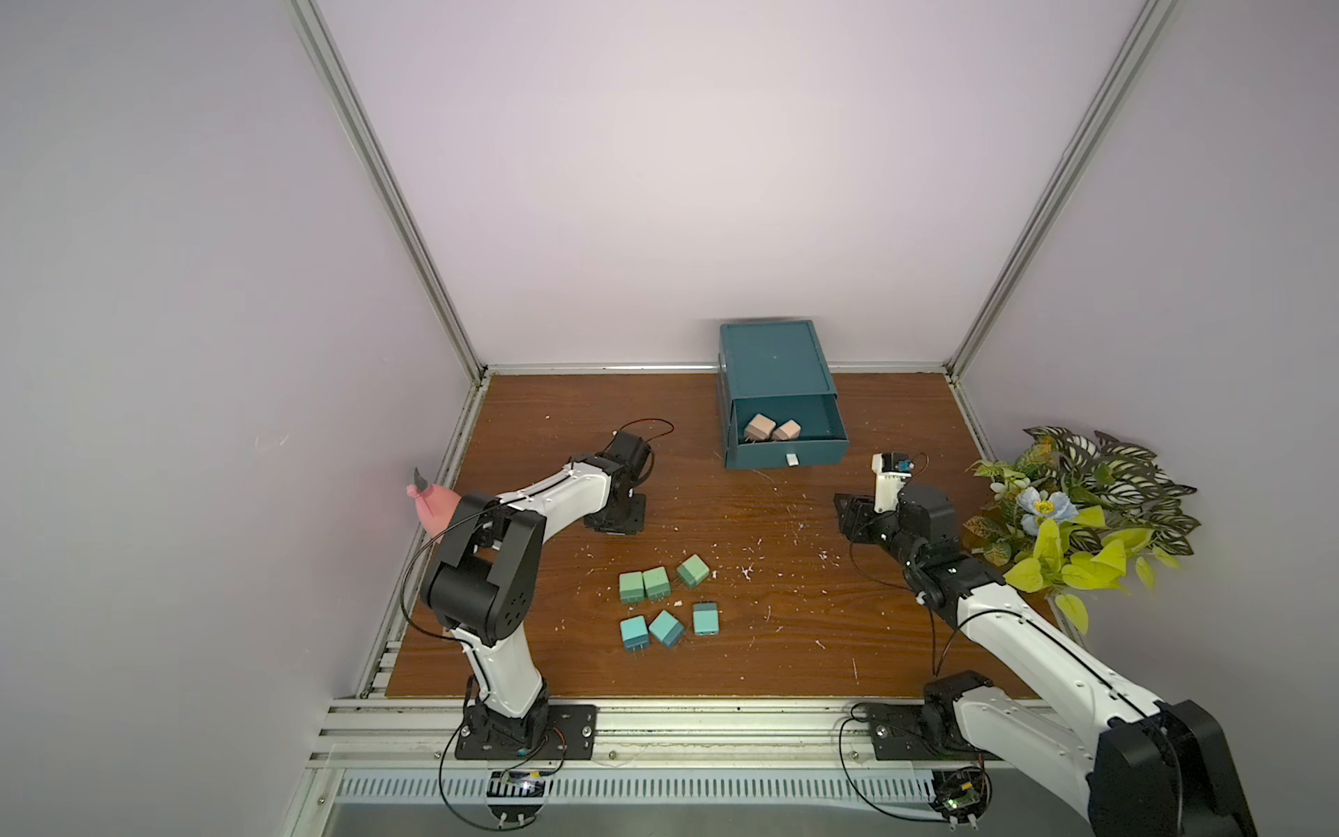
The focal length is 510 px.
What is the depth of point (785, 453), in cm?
84.5
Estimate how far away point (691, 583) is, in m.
0.878
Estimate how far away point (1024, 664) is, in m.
0.511
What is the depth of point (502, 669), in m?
0.568
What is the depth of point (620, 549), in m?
0.941
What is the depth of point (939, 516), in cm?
62.6
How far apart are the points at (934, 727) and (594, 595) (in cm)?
54.4
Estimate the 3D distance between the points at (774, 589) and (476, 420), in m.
0.752
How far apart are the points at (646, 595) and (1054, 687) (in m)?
0.573
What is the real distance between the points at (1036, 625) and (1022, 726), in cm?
12.9
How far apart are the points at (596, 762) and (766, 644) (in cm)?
30.7
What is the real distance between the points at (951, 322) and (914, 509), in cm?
68.4
